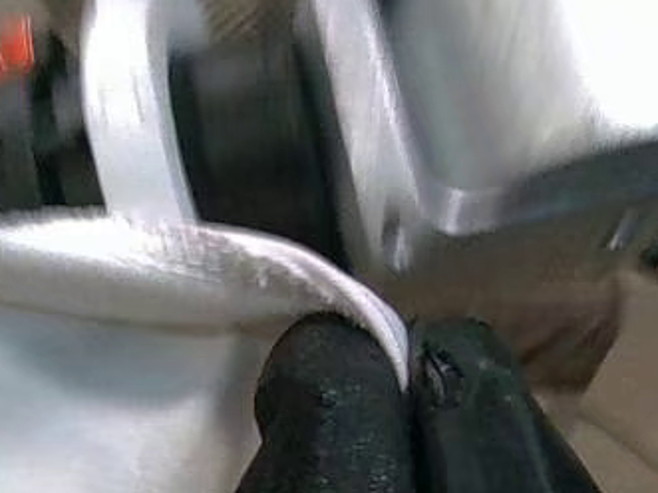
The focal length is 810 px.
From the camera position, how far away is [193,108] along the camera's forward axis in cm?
12.4

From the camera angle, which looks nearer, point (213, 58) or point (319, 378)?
point (319, 378)

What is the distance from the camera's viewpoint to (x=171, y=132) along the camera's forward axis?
118mm

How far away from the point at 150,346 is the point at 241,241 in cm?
2.3

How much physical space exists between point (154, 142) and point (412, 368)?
52 millimetres

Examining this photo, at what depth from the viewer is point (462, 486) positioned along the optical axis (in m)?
0.064

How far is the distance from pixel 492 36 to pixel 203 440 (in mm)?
65

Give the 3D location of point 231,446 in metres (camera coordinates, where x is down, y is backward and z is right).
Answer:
(0.025, -0.097, -0.012)

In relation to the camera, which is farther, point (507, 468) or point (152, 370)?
point (152, 370)

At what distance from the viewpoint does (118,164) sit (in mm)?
109

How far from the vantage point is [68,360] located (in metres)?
0.104

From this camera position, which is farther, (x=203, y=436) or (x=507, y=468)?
(x=203, y=436)

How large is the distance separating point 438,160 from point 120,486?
6.2 centimetres

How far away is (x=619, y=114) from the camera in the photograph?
0.102 m

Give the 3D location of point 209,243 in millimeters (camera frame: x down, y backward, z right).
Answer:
(0, -92, -14)

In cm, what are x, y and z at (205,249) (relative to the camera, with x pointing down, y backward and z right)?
(0.1, -9.2, -1.4)

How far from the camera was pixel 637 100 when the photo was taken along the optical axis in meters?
0.103

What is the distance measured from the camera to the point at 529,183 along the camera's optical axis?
0.110m

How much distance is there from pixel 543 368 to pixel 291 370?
0.745 metres

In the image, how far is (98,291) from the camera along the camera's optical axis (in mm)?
97
